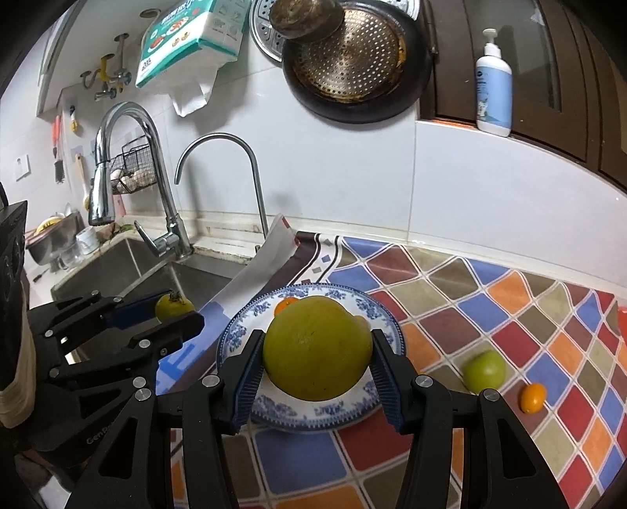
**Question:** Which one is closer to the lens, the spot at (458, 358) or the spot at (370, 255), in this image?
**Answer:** Going with the spot at (458, 358).

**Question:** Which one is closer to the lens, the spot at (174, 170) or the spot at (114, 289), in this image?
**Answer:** Going with the spot at (114, 289).

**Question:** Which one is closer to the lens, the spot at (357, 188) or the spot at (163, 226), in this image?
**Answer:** Going with the spot at (357, 188).

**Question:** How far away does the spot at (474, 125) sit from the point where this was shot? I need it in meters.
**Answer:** 0.286 m.

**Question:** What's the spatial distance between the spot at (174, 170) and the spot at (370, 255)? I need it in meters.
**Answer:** Roughly 0.549 m.

